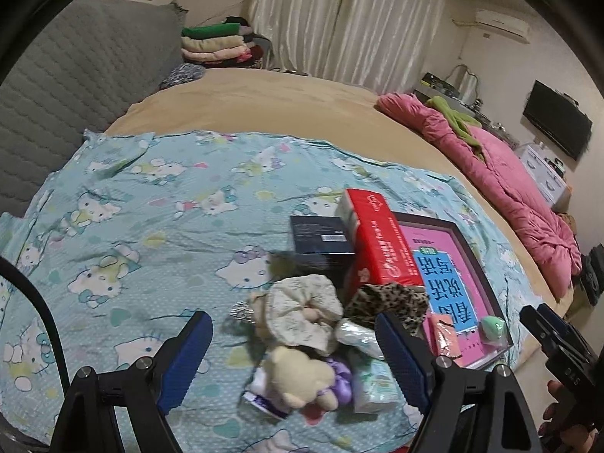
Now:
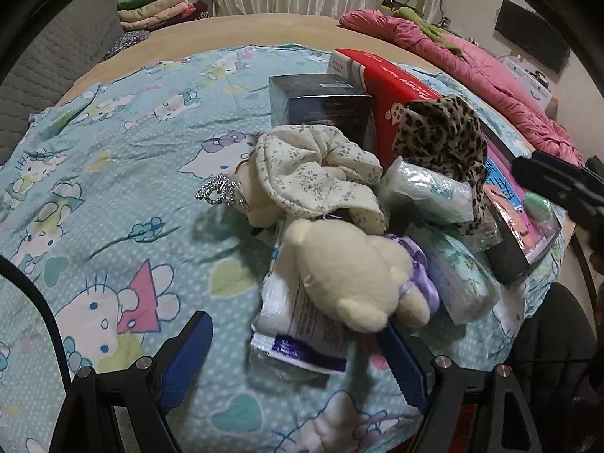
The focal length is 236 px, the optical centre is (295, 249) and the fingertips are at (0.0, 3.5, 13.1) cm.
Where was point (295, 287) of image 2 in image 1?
[269, 378]
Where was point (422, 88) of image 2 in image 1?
[394, 251]
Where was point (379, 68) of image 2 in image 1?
[369, 225]
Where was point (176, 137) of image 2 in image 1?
[216, 240]
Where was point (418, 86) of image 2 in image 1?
[391, 249]
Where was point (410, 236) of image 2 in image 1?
[345, 359]
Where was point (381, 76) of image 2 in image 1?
[366, 239]
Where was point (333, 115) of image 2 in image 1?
[326, 260]
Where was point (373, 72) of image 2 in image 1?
[362, 232]
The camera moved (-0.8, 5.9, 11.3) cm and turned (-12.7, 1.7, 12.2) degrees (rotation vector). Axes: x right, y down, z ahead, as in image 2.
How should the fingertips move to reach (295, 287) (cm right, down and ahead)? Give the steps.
Match in image 1: (269, 378)
Lens distortion: too large to triangulate
Estimated depth ~ 10.6 cm
Right of the camera = (x - centre x) * depth / focal length = (295 - 295) * 10.6 / 236 = 0.0 cm
Down from the camera = (y - centre y) * depth / focal length = (287 - 249) * 10.6 / 236 = 1.7 cm
From the fingertips = (right, down, depth) - fingertips = (0.0, 1.7, 10.6) - (0.0, 3.5, 13.1) = (0.0, -1.8, -2.5) cm
Between the fingers? no
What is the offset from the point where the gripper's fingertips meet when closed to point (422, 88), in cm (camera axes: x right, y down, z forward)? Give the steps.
Match in image 1: (394, 251)
Lens distortion: too large to triangulate
Estimated depth ~ 14.6 cm
Right of the camera ~ 11.0 cm
Down from the camera ~ -13.9 cm
From the fingertips = (right, down, depth) - fingertips = (11.0, -13.9, 14.6) - (0.0, 3.5, 13.1) = (11.0, -17.4, 1.5) cm
Between the fingers? no
